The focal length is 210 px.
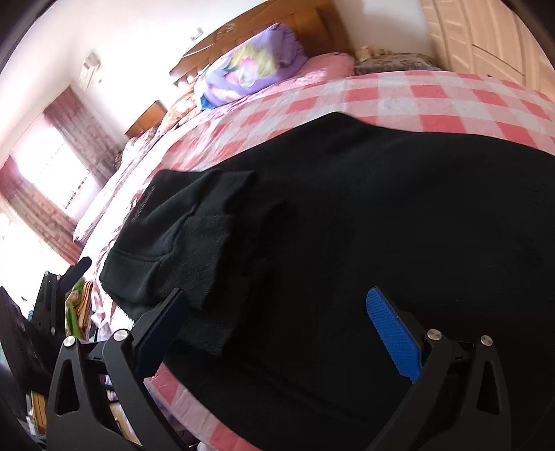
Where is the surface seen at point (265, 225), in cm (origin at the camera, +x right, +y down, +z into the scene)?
(-1.1, -0.4, 18.0)

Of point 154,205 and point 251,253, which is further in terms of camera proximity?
point 154,205

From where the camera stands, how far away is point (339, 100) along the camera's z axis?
0.971ft

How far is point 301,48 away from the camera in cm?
105.0

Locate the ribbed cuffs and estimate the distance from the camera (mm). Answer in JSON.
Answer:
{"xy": [215, 263], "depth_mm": 151}

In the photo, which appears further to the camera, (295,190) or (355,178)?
(295,190)

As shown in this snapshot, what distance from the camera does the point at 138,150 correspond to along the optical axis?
7.847ft

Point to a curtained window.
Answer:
(52, 166)

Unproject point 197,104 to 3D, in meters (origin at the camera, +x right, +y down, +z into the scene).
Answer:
(-0.560, -0.868, 1.222)

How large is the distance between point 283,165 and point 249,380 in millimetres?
199

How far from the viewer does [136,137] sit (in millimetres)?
2749

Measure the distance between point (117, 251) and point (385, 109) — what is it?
1.343ft

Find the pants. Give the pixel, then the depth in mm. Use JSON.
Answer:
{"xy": [364, 225], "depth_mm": 143}

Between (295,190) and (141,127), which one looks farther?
(141,127)

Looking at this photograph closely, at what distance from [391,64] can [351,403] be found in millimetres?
1455

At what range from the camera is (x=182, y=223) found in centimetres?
19.5

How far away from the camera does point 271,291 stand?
5.94 inches

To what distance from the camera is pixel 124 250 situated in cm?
22.5

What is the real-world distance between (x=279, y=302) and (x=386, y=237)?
86 mm

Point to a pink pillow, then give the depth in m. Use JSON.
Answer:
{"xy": [329, 64], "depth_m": 0.883}

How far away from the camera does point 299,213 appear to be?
7.03 inches
